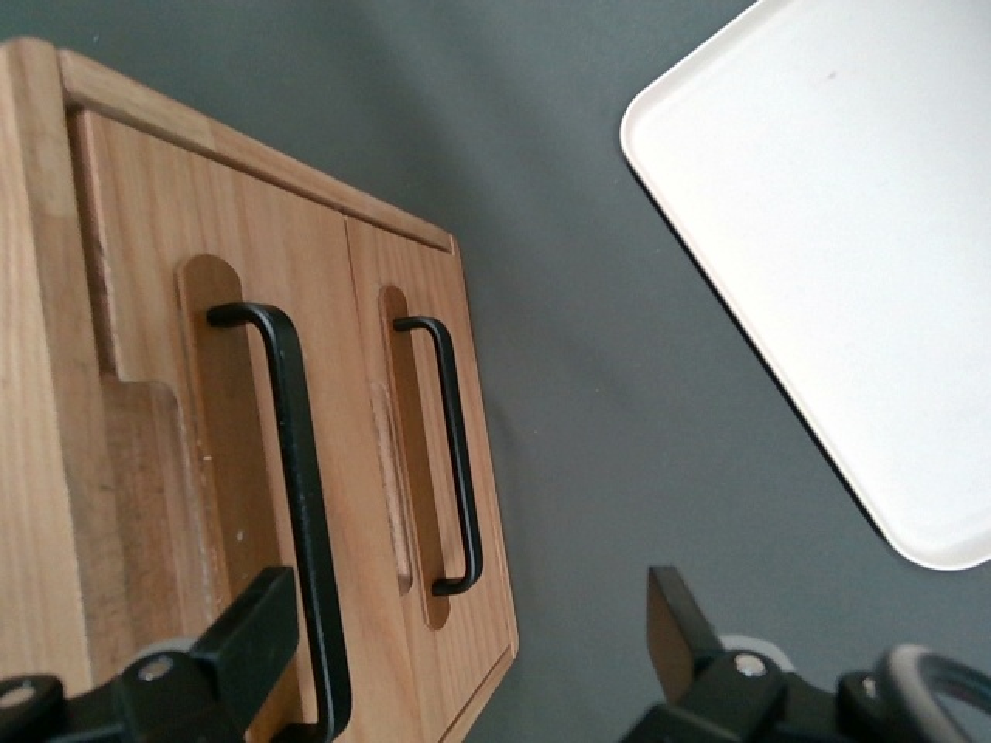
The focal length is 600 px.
> Compute the distance between the fingertips and the handle @ <445, 587>.
a: 8.5 inches
b: 18.0 inches
a
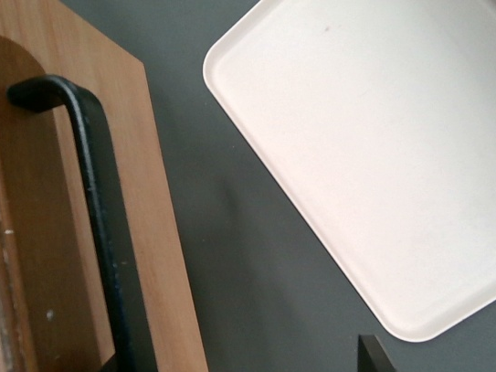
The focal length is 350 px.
> Compute the distance between the fingertips and the handle @ <42, 93>.
a: 22.0 inches
b: 10.7 inches
c: 2.5 inches
d: 5.2 inches
d
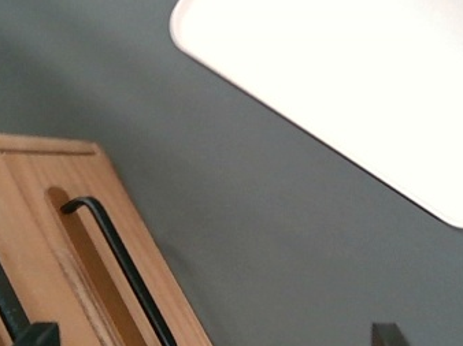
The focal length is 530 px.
> Compute the distance between the fingertips and the handle @ <86, 201>.
a: 13.1 inches
b: 18.9 inches
a
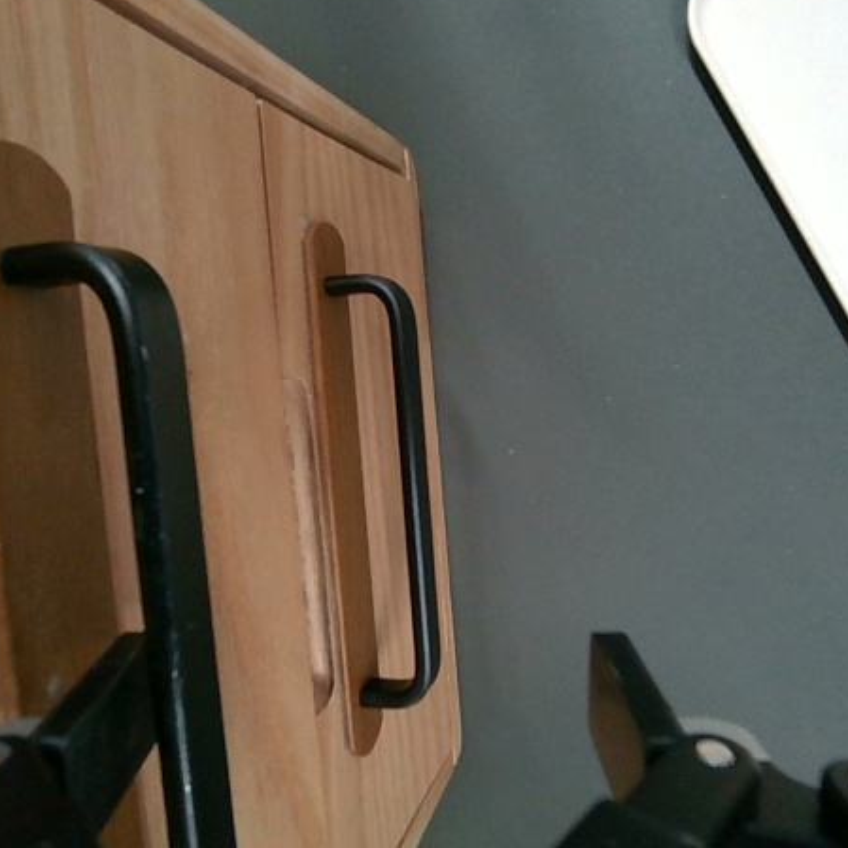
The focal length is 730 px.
> Compute the distance between the fingertips and the handle @ <380, 692>.
a: 3.9 inches
b: 5.8 inches
c: 8.8 inches
b
